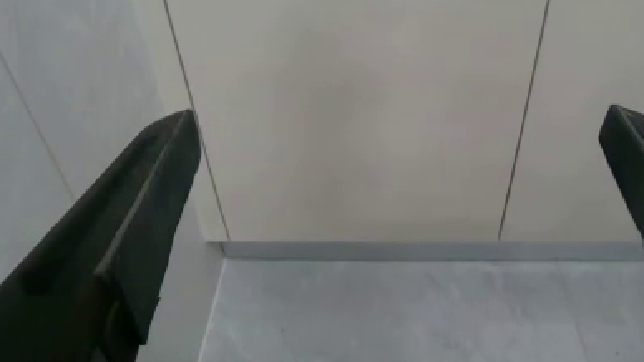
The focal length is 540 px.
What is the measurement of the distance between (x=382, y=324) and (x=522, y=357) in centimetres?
20.3

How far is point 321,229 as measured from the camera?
78.7 centimetres

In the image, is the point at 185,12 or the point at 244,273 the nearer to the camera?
the point at 185,12

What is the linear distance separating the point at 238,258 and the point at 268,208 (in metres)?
0.17

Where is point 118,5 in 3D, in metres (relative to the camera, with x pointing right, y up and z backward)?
(-0.193, 0.167, -0.522)

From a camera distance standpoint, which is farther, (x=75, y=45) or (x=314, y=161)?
(x=314, y=161)

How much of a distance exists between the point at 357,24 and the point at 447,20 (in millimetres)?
91

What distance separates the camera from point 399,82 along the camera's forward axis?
1.958 ft

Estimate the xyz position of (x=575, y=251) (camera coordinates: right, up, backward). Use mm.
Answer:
(412, -115, -865)

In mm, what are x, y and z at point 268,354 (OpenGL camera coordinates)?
(-76, -245, -793)

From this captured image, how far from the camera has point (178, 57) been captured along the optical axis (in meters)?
0.59

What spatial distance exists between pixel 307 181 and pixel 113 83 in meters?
0.28

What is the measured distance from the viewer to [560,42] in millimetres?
547

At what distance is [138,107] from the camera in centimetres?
57.0

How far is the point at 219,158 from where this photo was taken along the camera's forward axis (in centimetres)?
69.4

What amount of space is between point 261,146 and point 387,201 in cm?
18.9

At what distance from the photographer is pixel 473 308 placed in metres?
0.82

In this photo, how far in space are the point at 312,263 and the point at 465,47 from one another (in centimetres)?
45.4

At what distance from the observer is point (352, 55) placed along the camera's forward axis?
575mm

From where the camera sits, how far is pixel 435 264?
0.87 meters

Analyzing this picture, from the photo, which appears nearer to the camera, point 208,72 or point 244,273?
point 208,72
